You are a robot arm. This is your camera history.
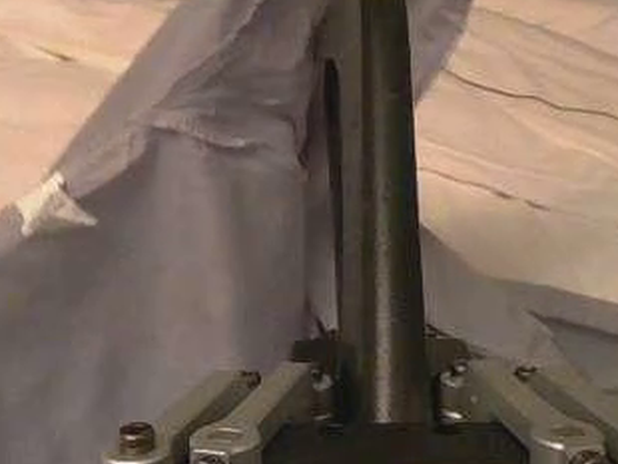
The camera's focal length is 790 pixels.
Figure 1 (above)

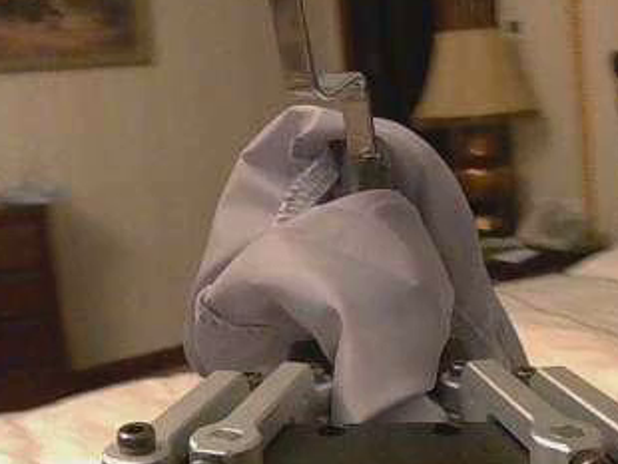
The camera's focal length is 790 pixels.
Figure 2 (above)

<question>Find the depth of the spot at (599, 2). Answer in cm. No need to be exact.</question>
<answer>~247 centimeters</answer>
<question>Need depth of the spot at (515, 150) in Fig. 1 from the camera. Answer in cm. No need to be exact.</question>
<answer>~83 centimeters</answer>
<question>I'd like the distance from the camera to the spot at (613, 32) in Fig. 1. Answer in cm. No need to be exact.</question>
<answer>~129 centimeters</answer>
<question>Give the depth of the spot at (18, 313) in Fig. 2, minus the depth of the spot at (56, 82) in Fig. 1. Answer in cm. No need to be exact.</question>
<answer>200 centimeters</answer>
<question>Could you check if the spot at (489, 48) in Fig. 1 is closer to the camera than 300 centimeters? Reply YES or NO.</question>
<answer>YES</answer>
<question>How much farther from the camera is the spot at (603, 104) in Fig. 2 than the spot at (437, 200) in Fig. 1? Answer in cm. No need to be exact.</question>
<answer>178 centimeters</answer>
